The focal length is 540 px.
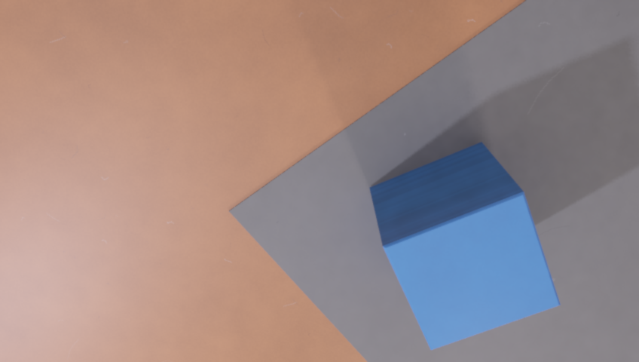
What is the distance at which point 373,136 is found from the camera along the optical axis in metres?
0.257

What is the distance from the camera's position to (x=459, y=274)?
220 mm

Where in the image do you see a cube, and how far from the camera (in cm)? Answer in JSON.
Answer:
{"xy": [463, 246], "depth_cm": 21.4}

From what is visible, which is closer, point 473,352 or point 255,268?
point 255,268

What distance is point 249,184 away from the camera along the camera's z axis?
0.267 m

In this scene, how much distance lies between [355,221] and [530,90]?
10.4 cm

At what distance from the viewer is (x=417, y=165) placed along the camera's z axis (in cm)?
26.3

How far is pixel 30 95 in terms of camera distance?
0.813 feet

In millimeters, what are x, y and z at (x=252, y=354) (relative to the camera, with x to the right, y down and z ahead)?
(-39, 100, 310)

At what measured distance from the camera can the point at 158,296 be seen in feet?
0.963

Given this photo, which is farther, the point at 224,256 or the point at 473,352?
the point at 473,352

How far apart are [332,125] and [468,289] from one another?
9.6cm

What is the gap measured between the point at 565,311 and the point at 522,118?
120 millimetres

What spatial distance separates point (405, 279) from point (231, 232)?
3.94 inches

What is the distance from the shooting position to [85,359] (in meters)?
0.311

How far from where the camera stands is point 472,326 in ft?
0.756

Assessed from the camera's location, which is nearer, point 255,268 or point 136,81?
point 136,81

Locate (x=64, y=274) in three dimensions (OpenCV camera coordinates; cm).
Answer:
(-13.7, 5.0, 28.7)
